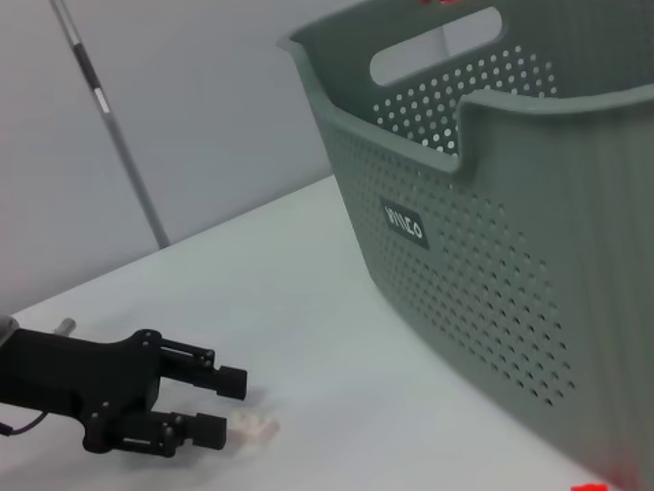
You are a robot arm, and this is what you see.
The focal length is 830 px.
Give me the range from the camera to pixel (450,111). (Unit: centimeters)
64.9 cm

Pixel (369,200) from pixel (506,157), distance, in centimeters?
19.7 cm

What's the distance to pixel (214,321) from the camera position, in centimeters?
67.9 cm

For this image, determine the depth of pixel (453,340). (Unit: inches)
19.0 in

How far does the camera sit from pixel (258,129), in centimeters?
86.2 cm

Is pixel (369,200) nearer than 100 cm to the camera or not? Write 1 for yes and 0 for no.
1

